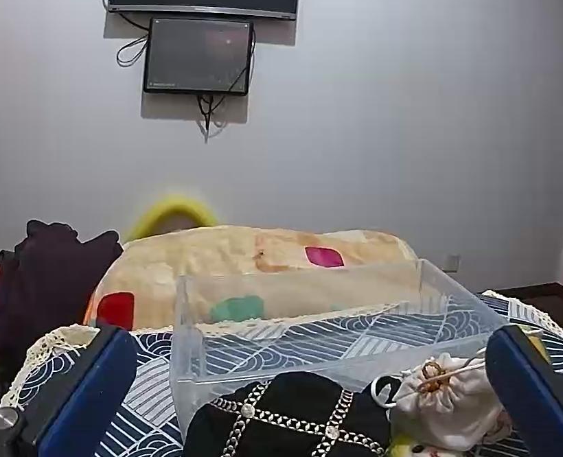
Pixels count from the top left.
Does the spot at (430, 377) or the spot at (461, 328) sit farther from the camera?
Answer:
the spot at (461, 328)
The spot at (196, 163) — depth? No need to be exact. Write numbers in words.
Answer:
one hundred sixty-two centimetres
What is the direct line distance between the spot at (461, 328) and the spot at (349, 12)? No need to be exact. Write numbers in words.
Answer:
one hundred fifty-six centimetres
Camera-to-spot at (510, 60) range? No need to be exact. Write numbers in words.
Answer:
one hundred seventy-five centimetres
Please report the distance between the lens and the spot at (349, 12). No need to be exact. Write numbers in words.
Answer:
one hundred fifty-six centimetres
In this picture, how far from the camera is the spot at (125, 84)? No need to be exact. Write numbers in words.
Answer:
one hundred forty-eight centimetres
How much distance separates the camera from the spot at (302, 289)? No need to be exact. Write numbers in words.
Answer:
forty-two centimetres
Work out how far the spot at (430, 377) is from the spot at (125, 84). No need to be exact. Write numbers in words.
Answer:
one hundred fifty-six centimetres
